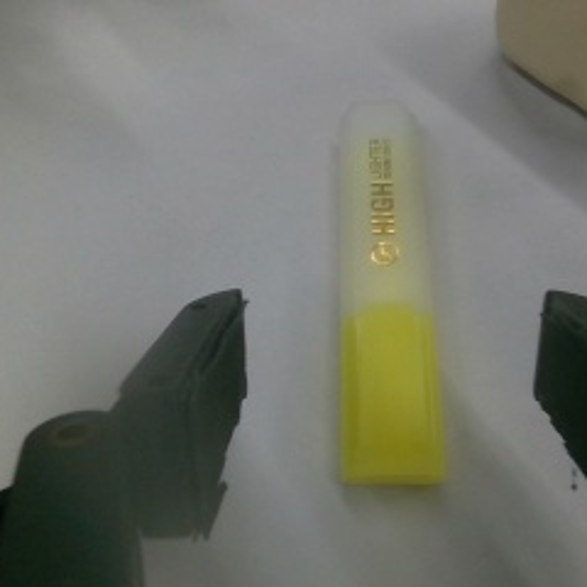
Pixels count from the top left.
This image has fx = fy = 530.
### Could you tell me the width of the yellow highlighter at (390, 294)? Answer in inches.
0.9 inches.

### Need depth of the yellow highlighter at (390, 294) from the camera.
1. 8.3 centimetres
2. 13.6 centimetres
2. 13.6 centimetres

